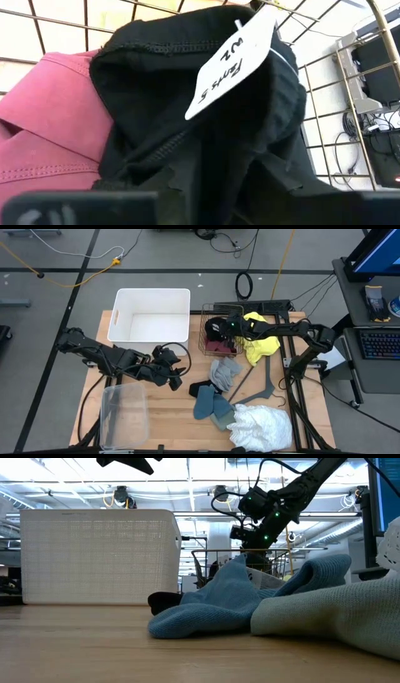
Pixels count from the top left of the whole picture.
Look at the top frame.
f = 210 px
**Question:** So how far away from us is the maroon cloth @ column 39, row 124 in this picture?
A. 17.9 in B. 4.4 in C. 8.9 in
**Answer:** B

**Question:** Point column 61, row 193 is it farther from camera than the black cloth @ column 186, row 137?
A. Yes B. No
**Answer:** B

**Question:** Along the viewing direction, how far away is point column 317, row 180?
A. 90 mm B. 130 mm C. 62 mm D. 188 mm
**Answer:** C

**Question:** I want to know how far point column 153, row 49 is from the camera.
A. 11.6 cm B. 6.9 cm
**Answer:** A

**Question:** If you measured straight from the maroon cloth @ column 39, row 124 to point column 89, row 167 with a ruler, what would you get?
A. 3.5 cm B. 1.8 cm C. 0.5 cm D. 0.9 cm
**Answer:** A

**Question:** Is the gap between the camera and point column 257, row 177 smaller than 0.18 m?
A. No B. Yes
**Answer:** B

